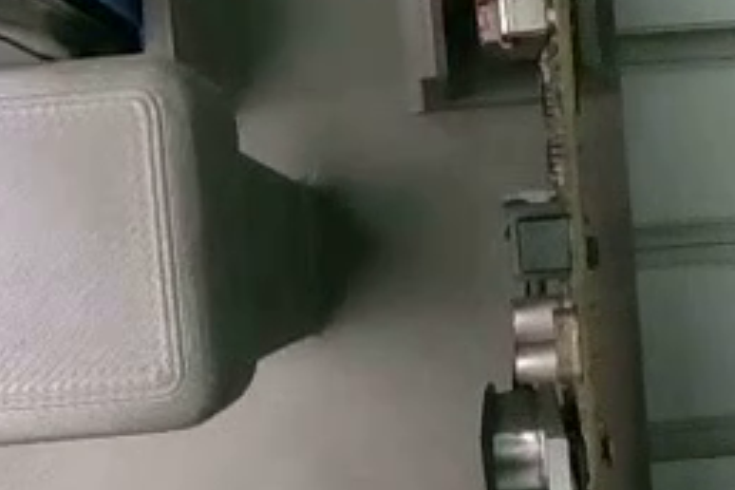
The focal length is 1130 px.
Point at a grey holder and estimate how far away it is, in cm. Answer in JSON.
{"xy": [72, 260], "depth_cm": 8.4}
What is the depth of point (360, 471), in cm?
22.9
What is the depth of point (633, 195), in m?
0.231
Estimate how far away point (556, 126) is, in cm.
15.9
